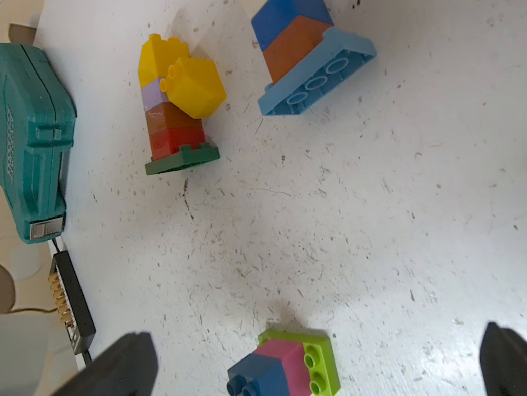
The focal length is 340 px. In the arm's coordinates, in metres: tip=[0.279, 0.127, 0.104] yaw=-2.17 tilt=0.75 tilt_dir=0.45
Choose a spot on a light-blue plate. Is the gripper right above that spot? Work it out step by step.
Light-blue plate: pixel (316, 78)
Where the gripper would land: (437, 250)
Offset right in the image ≈ -0.057 m
Offset up in the image ≈ 0.081 m
Image right, in the arm's axes = (cos(yaw), sin(yaw)) = (cos(-2.17), sin(-2.17)) = (-0.564, -0.826)
Image up, in the arm's axes = (-sin(yaw), cos(yaw)) = (0.826, -0.564)
Move = offset right * image right + offset up * image up = -0.057 * (-0.564, -0.826) + 0.081 * (0.826, -0.564) = (0.099, 0.001) m
Goal = tip + move = (0.279, 0.127) + (0.099, 0.001) = (0.378, 0.128) m
Distance to move = sqrt(0.099^2 + 0.001^2) = 0.099 m
Lined up (within 0.02 m)? 0.099 >= 0.02, so no
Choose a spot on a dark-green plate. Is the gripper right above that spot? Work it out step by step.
Dark-green plate: pixel (183, 160)
Where the gripper would land: (437, 250)
Offset right in the image ≈ -0.178 m
Offset up in the image ≈ 0.031 m
Image right, in the arm's axes = (cos(yaw), sin(yaw)) = (cos(-2.17), sin(-2.17)) = (-0.564, -0.826)
Image up, in the arm's axes = (-sin(yaw), cos(yaw)) = (0.826, -0.564)
Move = offset right * image right + offset up * image up = -0.178 * (-0.564, -0.826) + 0.031 * (0.826, -0.564) = (0.126, 0.130) m
Goal = tip + move = (0.279, 0.127) + (0.126, 0.130) = (0.405, 0.257) m
Distance to move = sqrt(0.126^2 + 0.130^2) = 0.181 m
Lined up (within 0.02 m)? 0.181 >= 0.02, so no
